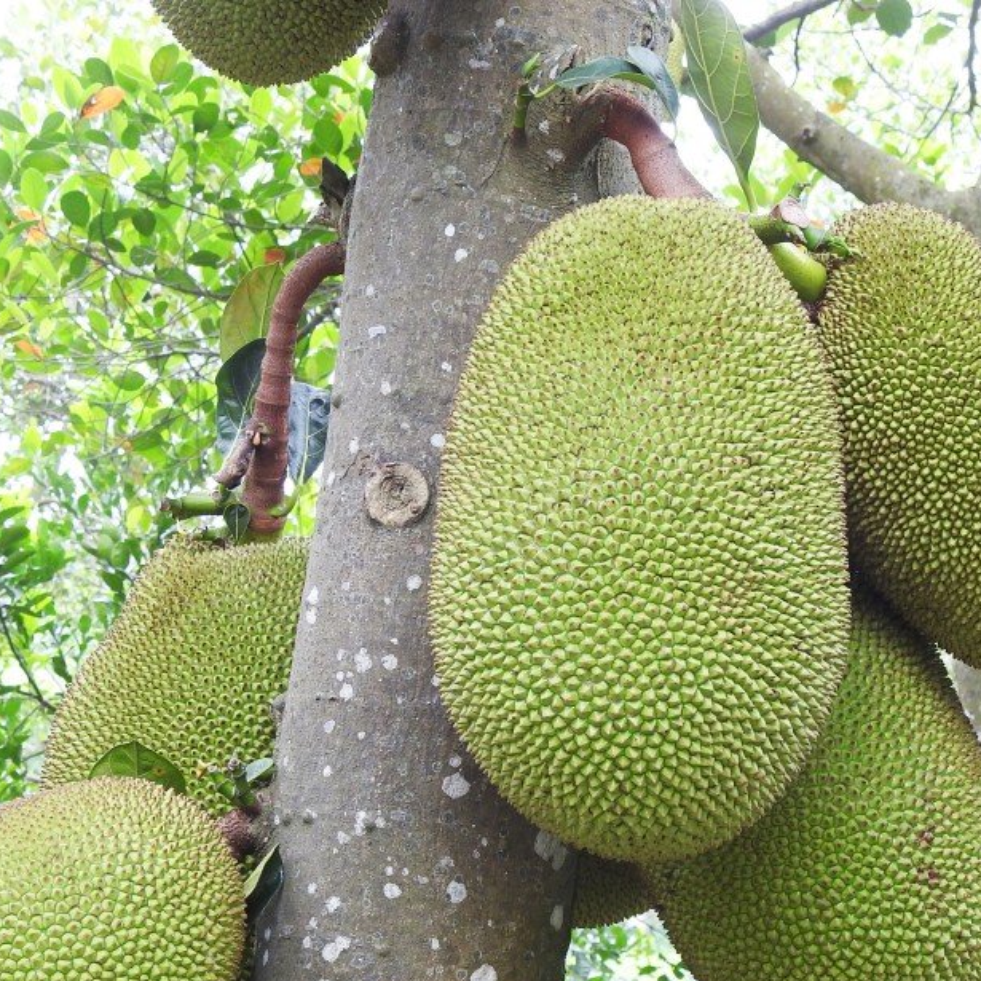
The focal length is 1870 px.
Out of the jackfruit at <640, 535> and the reddish brown stem at <281, 390>, the one further from the camera is the reddish brown stem.
